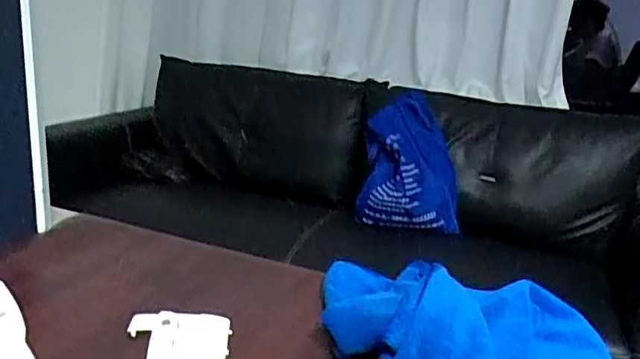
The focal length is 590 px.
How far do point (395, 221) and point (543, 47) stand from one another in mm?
814

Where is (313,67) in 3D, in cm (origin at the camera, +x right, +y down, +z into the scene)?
(-2.4, -43.2, 228.7)

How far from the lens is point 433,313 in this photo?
1.499ft

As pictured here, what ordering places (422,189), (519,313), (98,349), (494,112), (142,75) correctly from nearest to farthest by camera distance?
(98,349) → (519,313) → (422,189) → (494,112) → (142,75)

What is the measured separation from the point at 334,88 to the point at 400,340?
1806mm

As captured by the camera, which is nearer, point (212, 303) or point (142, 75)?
point (212, 303)

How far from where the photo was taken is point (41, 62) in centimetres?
222.0

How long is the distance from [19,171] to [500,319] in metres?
0.524

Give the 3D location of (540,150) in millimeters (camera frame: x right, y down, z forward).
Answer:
(667, -87, 1799)

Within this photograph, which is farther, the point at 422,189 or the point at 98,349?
the point at 422,189

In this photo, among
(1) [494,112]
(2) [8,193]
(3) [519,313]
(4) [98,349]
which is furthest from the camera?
(1) [494,112]

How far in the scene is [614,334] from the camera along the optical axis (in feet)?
6.942

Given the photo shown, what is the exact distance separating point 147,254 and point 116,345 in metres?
0.173

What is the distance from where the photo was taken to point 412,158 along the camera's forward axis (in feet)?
5.678

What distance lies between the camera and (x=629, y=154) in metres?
1.766

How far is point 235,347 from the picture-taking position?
1.623 ft

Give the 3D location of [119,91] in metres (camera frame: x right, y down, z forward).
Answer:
(-0.768, -0.336, 2.278)

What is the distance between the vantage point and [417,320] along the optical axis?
0.447m

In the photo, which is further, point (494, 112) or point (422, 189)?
point (494, 112)

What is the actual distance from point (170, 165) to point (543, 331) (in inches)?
71.97

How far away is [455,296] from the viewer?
495 mm

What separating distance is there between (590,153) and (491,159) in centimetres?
29.1

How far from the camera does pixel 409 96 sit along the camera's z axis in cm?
210.5
